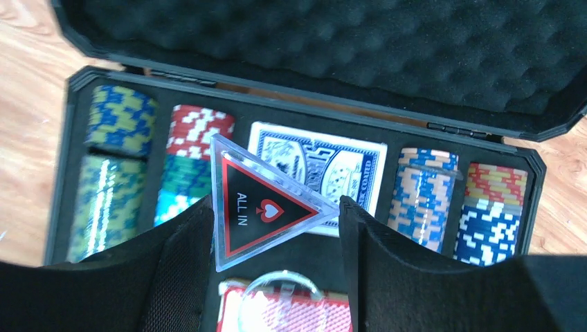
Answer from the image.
Depth of pixel (448, 283) from the viewer? Use cm. Number only.

5

Depth of pixel (468, 41) from the viewer? Use cm. Number only.

18

Depth of pixel (185, 167) from the viewer? Use cm. Number only.

18

Depth of pixel (124, 59) from the viewer? Use cm. Number only.

19

Depth of pixel (215, 43) from the viewer? Use cm. Number only.

19

Depth of pixel (455, 169) from the viewer? Use cm. Number only.

19

Is pixel (497, 213) less than 10 cm out from the lens? Answer yes or no.

no

What is the true 3D distance from pixel (468, 41) to pixel (455, 169)? Use cm. Number only.

8

